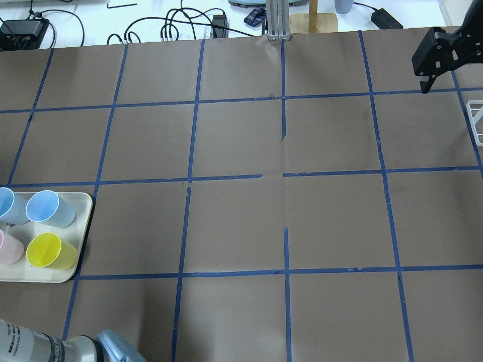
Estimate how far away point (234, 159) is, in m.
0.910
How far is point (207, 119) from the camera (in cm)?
96.7
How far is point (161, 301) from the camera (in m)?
0.773
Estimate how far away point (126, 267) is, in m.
0.806
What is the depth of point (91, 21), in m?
1.268
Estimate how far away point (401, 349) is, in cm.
70.9
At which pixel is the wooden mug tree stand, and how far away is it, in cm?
(313, 21), 114.1 cm
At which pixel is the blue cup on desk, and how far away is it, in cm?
(342, 6), 117.6 cm
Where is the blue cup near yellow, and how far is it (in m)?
(46, 206), 0.839 m
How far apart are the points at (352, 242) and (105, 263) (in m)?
0.573
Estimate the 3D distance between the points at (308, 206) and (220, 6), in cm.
84.2
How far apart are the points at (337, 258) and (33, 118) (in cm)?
92.3
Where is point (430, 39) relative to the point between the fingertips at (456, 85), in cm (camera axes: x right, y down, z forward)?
-7.3, -3.2, -8.3
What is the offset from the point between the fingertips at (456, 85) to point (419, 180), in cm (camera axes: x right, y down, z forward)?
9.1, 13.6, 35.5
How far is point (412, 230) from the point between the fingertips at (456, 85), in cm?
39.8
